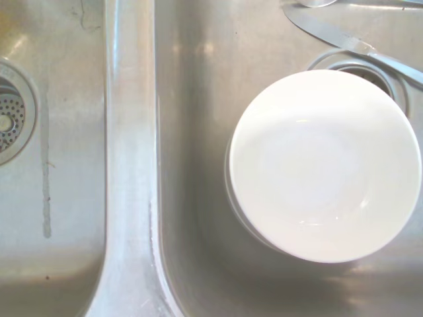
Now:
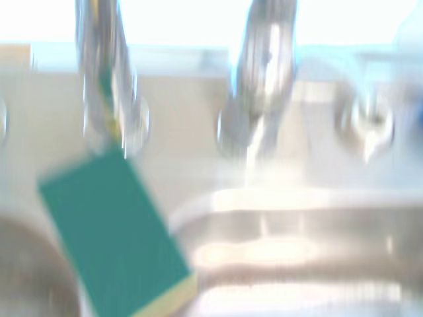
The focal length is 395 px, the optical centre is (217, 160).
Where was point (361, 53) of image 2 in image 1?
out of view
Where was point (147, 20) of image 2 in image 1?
out of view
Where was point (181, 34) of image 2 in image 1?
out of view
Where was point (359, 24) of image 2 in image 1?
out of view
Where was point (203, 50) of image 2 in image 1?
out of view
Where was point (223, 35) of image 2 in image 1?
out of view
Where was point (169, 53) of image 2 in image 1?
out of view
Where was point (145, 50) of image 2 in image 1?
out of view
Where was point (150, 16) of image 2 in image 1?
out of view
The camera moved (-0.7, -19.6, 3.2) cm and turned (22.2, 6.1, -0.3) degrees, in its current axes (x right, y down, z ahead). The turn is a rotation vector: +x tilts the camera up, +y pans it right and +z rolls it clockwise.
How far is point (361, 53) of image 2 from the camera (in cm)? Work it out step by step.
Same point in image 1: out of view, so can't triangulate
Estimated depth ≈ 49.1 cm
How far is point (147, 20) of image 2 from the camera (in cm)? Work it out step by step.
Same point in image 1: out of view, so can't triangulate
Estimated depth ≈ 45.8 cm
